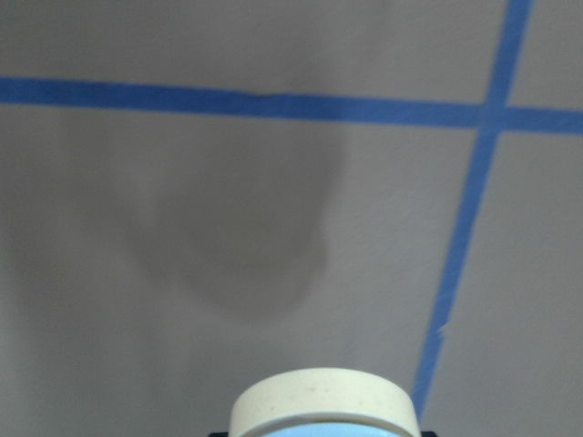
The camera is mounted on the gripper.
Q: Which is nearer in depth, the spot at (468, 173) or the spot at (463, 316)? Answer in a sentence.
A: The closer one is the spot at (468, 173).
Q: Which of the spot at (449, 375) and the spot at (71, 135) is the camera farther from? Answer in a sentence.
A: The spot at (449, 375) is further.
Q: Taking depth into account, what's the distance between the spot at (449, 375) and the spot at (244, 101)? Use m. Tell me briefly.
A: Just about 0.185 meters.
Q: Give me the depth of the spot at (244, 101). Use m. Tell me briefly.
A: About 0.175 meters.
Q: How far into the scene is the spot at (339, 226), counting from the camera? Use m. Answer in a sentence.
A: Its depth is about 0.198 meters.
